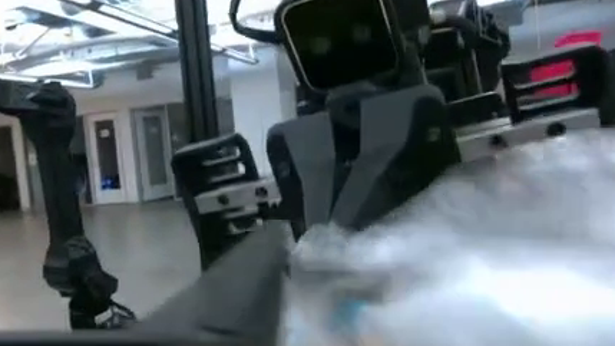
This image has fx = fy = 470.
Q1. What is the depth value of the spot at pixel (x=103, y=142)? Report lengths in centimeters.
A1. approx. 550 centimeters

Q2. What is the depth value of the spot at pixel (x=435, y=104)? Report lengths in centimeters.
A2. approx. 17 centimeters

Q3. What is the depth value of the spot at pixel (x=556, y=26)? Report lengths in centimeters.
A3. approx. 449 centimeters

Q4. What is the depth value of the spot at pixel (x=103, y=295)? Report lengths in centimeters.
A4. approx. 71 centimeters

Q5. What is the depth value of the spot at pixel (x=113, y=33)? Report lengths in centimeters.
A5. approx. 492 centimeters

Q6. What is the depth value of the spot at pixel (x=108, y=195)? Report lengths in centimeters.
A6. approx. 557 centimeters

